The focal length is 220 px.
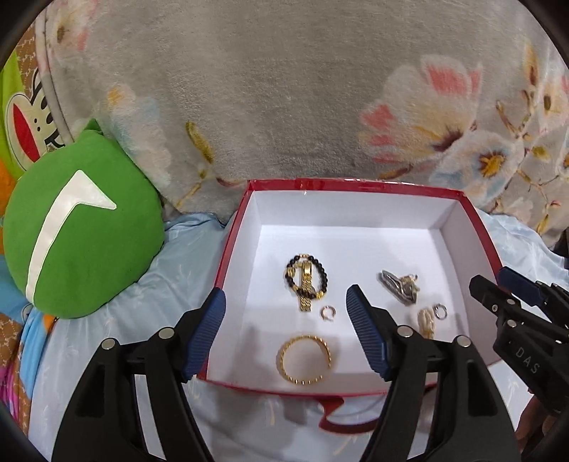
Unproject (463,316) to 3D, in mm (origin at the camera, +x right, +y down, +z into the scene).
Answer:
(252, 120, 213)

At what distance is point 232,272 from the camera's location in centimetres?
22.3

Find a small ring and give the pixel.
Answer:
(327, 312)

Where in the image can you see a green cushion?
(77, 231)

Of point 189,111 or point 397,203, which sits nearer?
point 189,111

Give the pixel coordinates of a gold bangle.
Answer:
(303, 358)

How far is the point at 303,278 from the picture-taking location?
0.27m

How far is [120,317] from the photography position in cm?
24.1

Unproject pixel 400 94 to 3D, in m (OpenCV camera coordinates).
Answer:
(0.141, -0.165, 0.199)

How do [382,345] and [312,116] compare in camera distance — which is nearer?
[382,345]

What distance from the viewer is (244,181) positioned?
0.32 meters

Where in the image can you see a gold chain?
(305,279)

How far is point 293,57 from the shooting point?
18.4 cm

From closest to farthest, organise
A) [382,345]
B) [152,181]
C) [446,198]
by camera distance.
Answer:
[382,345] → [446,198] → [152,181]

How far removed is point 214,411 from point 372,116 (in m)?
0.39

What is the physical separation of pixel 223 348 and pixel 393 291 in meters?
0.22

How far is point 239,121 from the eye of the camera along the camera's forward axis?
0.25 metres

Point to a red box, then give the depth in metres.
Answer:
(356,184), 0.276 metres

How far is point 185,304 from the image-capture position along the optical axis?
25.2 centimetres

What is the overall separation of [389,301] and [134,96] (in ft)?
1.43

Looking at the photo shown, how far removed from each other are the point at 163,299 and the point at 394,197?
1.169 ft

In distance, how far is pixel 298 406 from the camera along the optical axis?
174mm
